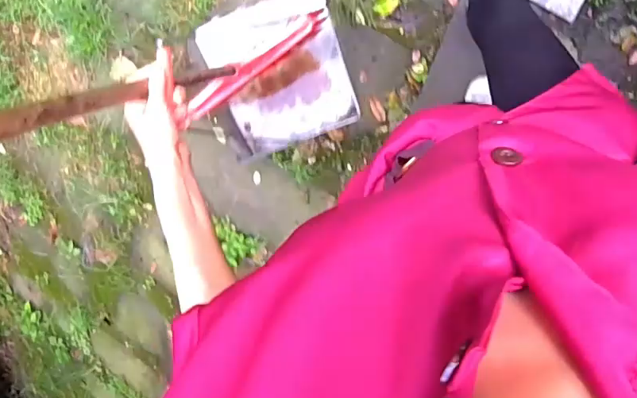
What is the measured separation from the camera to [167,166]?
0.47 metres

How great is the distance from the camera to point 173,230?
0.46 m

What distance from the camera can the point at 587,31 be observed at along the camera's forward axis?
1079mm

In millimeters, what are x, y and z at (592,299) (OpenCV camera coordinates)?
(104, 42, 165)

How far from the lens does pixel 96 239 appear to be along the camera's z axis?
2034mm

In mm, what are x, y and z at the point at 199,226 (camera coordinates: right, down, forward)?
(-116, 28, 467)

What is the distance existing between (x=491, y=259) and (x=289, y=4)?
87.6 centimetres

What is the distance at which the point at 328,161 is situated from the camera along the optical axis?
1.44 metres

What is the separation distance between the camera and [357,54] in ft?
4.30

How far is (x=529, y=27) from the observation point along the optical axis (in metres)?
0.59

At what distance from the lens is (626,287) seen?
0.555 feet

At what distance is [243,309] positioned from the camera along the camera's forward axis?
0.788 ft

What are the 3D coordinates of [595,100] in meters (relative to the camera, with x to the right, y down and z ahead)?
(0.275, -0.097, 0.424)
